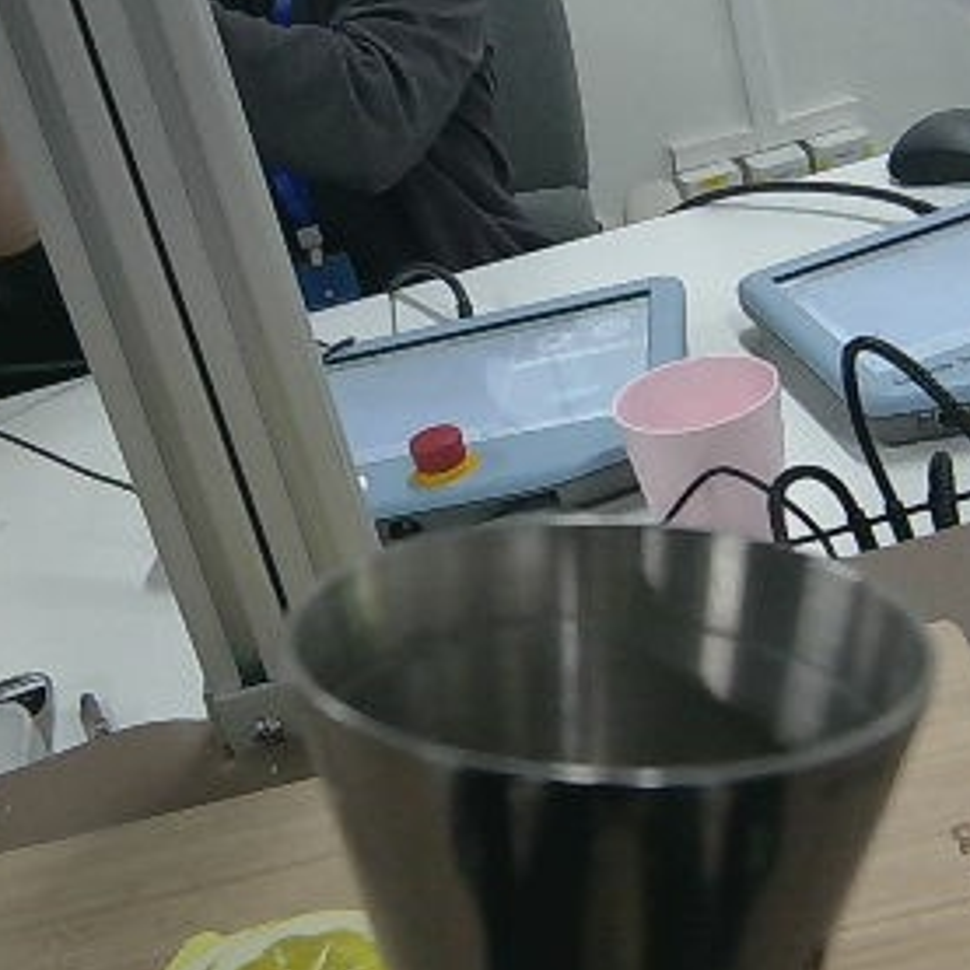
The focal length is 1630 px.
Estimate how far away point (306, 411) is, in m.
0.479
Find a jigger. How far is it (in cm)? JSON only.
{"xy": [600, 838], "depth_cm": 9.3}
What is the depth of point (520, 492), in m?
0.806
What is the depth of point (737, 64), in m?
2.429
